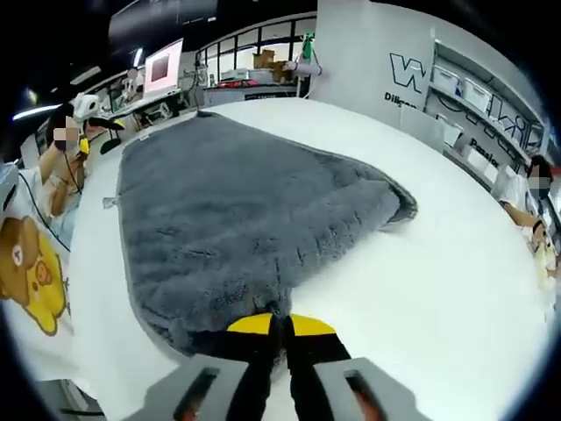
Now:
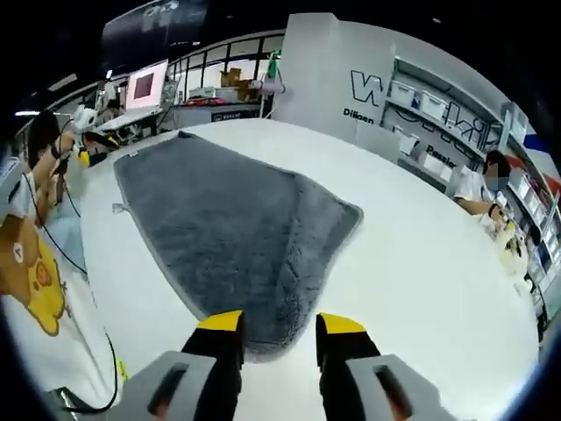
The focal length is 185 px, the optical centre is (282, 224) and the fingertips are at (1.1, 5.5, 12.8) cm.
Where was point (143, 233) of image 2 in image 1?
[122, 233]
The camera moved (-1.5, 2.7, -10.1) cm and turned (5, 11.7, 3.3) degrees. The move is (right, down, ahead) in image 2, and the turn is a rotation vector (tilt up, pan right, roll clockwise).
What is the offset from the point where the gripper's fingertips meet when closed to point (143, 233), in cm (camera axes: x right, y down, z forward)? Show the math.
In image 1: (122, 233)
Lens distortion: too large to triangulate
Depth by eye: about 22.2 cm
Right of the camera: about -20.9 cm
Down from the camera: about 1.3 cm
Offset = (right, down, depth) - fingertips = (-20.9, 1.3, 22.2) - (1.1, 5.5, 12.8) = (-22.0, -4.2, 9.4) cm
Would closing now pinch that exact spot? no
